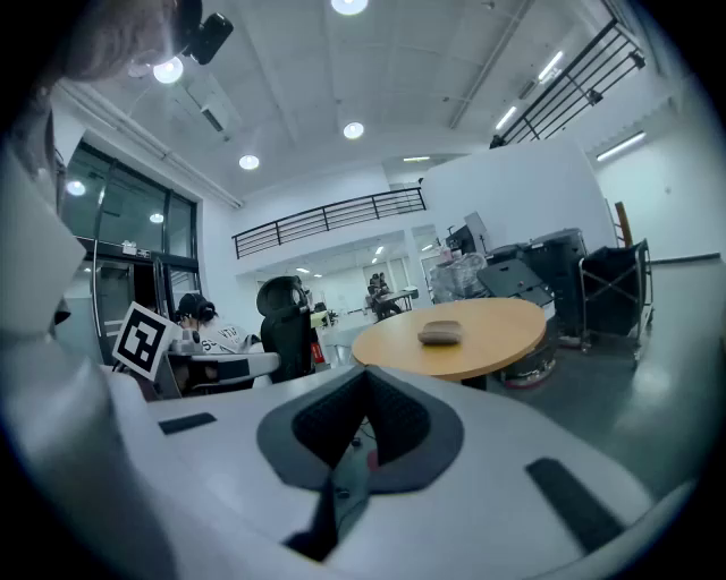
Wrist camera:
Q: Camera-to-surface at <352, 233> range? (in m)
A: 4.75
Q: Camera-to-case located at <441, 332> range? (in m)
A: 0.60
Q: Camera-to-table located at <505, 330> range? (in m)
A: 0.53
Q: Camera-to-surface at <336, 281> range? (in m)
A: 7.37
Q: Camera-to-surface at <328, 176> range? (in m)
A: 4.91
Q: Camera-to-surface at <473, 304> range? (in m)
A: 1.04
Q: Between the case located at <441, 332> and the table located at <505, 330>, what's the distance? (in m)
A: 0.25
Q: How far does the camera sit from the surface at <331, 283>? (in m)
A: 7.36
